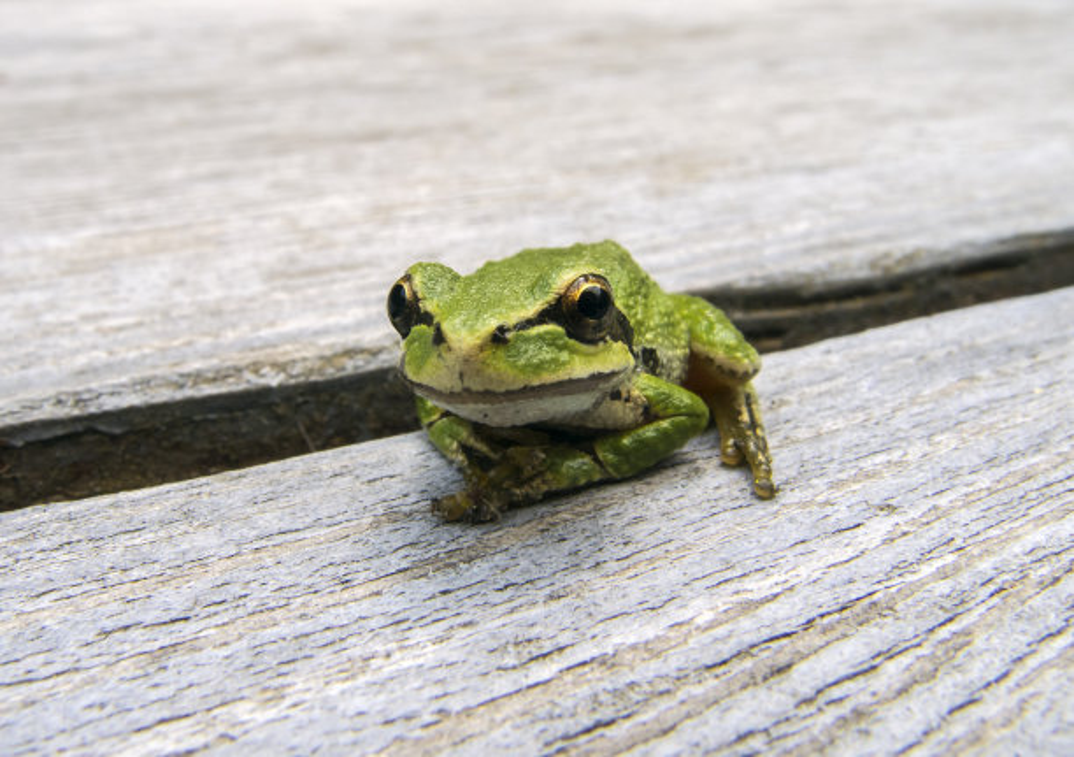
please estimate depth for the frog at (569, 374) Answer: It's roughly 67 mm from the lens.
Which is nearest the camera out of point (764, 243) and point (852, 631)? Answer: Point (852, 631) is the nearer one.
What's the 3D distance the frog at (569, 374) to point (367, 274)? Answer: It comes to 34 mm.
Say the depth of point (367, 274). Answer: About 96 mm from the camera.
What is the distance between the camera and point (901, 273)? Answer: About 94 mm.
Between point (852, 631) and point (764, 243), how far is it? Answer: About 46 mm apart.
